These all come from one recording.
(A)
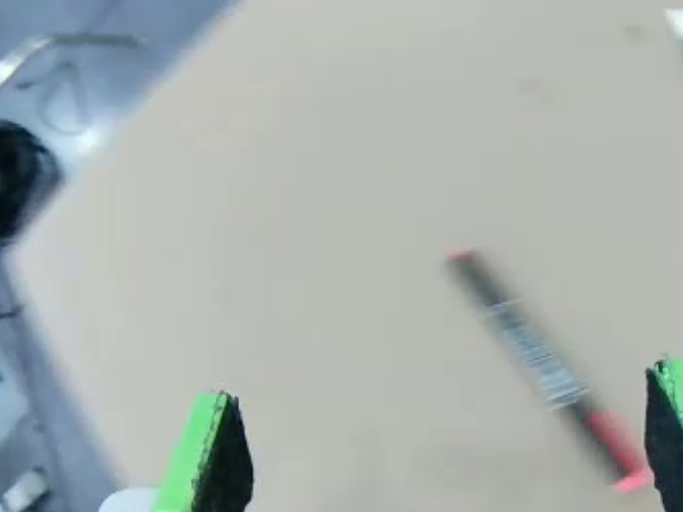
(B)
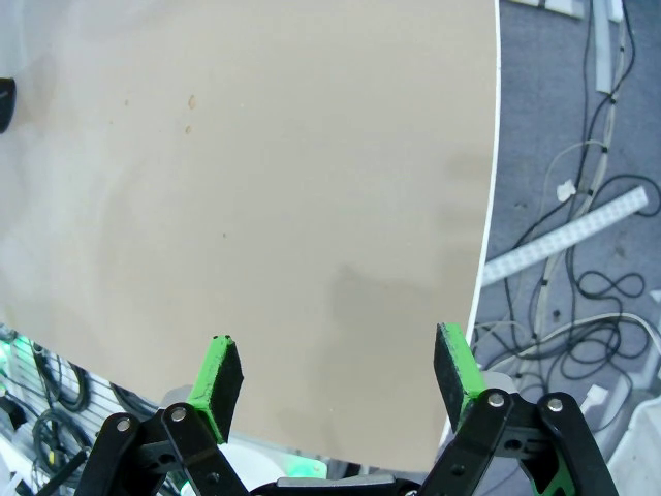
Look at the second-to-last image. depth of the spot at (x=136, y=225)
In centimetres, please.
Roughly 43.5 cm.

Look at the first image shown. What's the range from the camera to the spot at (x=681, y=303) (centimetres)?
I'd say 30.1 cm.

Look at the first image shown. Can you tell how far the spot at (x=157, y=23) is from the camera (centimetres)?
Roughly 167.0 cm from the viewpoint.

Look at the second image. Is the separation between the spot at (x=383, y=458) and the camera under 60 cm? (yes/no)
Yes.

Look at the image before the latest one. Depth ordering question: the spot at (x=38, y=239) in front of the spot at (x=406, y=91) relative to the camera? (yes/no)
No.

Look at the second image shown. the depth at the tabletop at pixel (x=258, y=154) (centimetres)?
Somewhere near 26.0 cm.

